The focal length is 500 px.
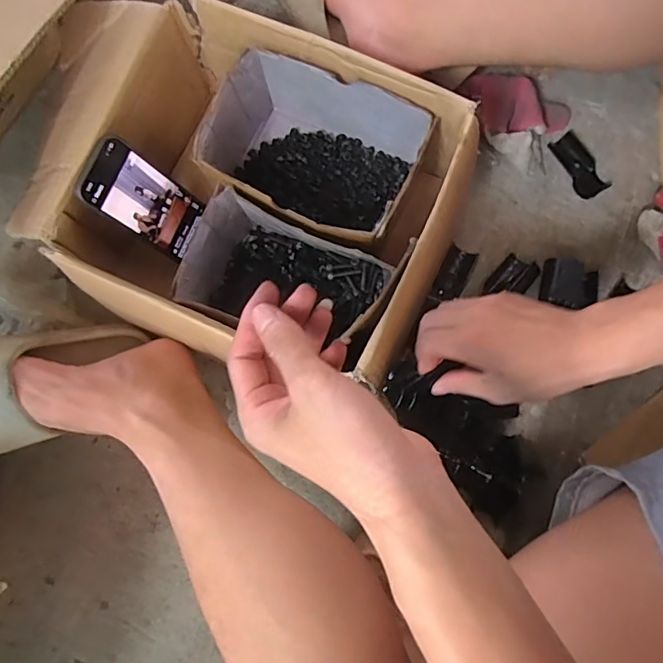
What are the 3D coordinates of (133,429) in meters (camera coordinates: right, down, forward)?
(-0.172, 0.085, 0.433)

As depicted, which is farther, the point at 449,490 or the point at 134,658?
the point at 134,658

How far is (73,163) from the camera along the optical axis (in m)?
0.462

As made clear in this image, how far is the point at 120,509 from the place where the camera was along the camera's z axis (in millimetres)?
528

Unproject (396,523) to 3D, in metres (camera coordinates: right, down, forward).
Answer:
(0.030, 0.088, 0.228)

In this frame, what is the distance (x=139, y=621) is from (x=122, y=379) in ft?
0.847

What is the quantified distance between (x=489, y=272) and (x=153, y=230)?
371 mm

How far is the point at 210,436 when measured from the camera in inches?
16.78

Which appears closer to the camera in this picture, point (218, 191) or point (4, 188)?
point (218, 191)

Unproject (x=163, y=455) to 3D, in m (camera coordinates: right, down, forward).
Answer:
(-0.143, 0.106, 0.422)

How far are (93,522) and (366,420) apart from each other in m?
0.426

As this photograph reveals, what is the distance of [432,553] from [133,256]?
1.419 feet

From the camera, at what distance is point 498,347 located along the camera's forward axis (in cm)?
37.4

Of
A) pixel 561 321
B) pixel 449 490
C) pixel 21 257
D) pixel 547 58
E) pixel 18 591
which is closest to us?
pixel 449 490

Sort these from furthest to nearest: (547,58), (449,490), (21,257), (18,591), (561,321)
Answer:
(21,257), (18,591), (547,58), (561,321), (449,490)

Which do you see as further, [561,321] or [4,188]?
[4,188]

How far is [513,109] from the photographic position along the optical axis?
57.6 centimetres

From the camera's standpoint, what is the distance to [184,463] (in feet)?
1.355

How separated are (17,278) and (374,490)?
1.746 ft

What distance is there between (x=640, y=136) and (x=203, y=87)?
0.526 m

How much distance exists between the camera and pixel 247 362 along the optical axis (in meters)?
0.286

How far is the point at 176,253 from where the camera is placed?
547mm

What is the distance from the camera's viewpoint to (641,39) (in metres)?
0.424
